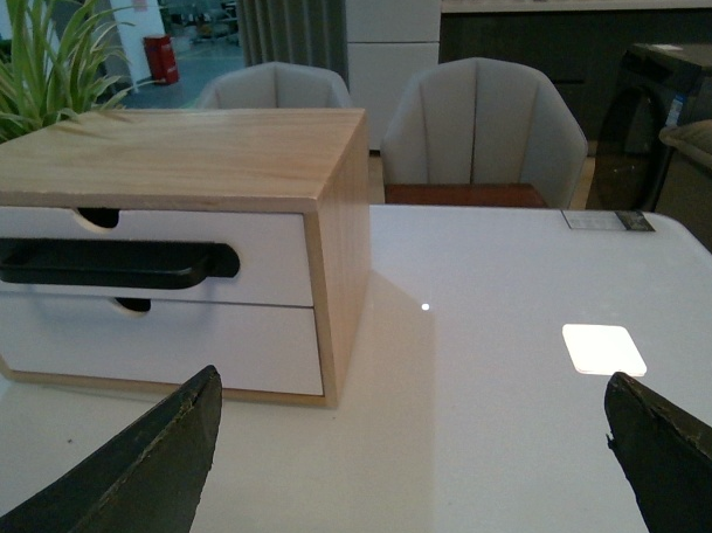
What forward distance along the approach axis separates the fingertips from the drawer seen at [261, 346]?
9.5 in
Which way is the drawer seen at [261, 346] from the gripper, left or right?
left
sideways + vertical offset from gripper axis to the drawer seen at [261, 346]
left by 4.2 in, down by 7.0 in
